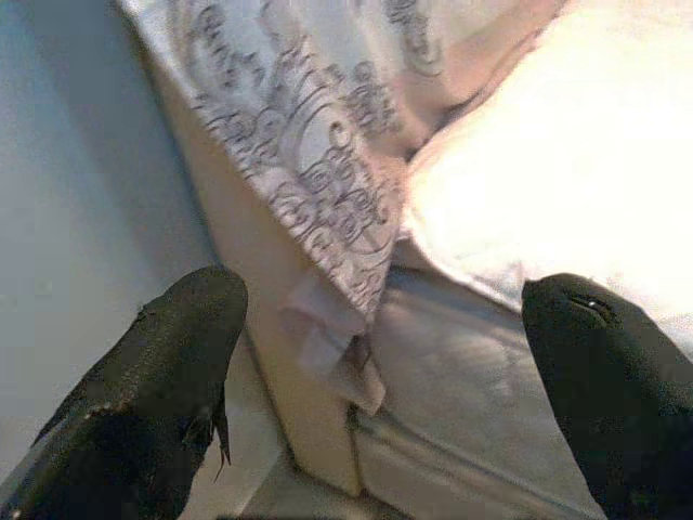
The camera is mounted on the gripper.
Distance of point x=629, y=275 from the lens?
[A] 170 millimetres
[B] 357 millimetres
B
For point x=162, y=300 and point x=59, y=174, whose distance to the camera is larger?
[A] point x=59, y=174
[B] point x=162, y=300
A
How far from point x=162, y=300 is point x=629, y=275?
[A] 759 millimetres
[B] 3055 millimetres
[C] 1522 millimetres
[D] 378 millimetres
D
Between point x=390, y=264 and point x=308, y=130, which is at greater depth?
[A] point x=390, y=264
[B] point x=308, y=130
A
How much distance separates the camera from point x=643, y=427?
[A] 39 millimetres
[B] 63 millimetres
B
Determine the distance from point x=59, y=174 to point x=643, y=427.
[A] 1463 millimetres
[B] 782 millimetres
[C] 418 millimetres
[D] 2737 millimetres
C
camera to point x=617, y=438 distance pls
[A] 17 millimetres
[B] 34 millimetres
[C] 69 millimetres
[D] 8 millimetres
C
